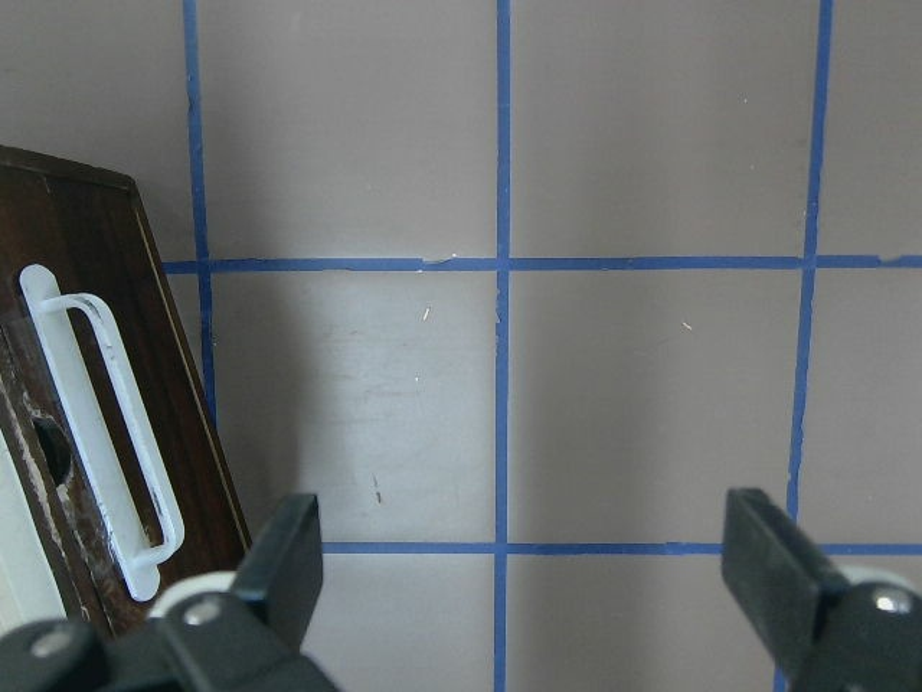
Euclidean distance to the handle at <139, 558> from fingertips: 32 centimeters
